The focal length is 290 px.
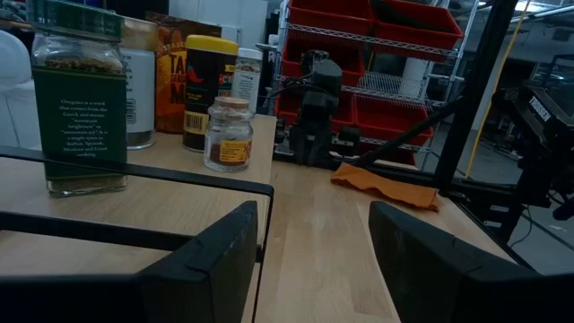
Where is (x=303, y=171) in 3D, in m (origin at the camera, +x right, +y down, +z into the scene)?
(0.036, 0.018, 0.710)

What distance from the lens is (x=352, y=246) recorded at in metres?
0.44

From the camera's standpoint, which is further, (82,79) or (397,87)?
(397,87)

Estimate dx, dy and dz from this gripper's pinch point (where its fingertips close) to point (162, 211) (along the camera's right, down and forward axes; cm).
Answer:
(-8.7, 1.0, 6.7)

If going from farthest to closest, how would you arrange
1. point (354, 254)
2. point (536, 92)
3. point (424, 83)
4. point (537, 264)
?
point (424, 83) → point (537, 264) → point (536, 92) → point (354, 254)

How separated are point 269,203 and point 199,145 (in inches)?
4.42

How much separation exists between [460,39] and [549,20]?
162.72 inches

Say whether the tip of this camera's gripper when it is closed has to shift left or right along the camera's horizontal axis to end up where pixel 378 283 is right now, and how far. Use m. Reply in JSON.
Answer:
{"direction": "right", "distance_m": 0.104}

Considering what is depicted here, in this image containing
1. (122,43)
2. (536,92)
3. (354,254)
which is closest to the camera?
(122,43)

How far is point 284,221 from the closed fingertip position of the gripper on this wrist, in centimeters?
37.6

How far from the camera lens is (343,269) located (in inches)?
15.09

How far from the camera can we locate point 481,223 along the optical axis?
58.9 cm

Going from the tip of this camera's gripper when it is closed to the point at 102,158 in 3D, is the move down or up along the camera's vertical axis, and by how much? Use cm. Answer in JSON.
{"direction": "up", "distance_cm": 2.3}

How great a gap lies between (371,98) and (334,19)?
2.132 feet

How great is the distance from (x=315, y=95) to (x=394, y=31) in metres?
1.60

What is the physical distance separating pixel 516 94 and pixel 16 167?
0.92 meters

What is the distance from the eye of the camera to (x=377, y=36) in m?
1.89

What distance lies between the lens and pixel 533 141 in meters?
0.71

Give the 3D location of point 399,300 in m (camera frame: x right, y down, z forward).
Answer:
(0.033, 0.040, 0.085)

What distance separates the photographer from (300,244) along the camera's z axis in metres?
0.42

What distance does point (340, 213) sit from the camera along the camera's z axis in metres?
0.53

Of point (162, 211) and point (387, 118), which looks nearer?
point (162, 211)

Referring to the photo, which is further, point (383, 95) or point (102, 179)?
point (383, 95)

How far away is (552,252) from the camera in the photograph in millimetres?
2162

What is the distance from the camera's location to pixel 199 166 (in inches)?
10.03

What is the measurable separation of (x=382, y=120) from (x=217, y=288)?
2254mm

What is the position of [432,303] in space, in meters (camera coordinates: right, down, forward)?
(0.034, 0.033, 0.069)
